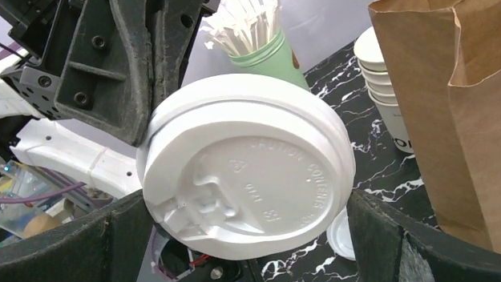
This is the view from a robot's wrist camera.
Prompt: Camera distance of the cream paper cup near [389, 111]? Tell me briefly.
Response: That's 448 mm.

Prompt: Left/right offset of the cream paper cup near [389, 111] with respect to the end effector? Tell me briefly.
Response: 170 mm right, approximately.

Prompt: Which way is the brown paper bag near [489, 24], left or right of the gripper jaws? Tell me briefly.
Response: Should be right.

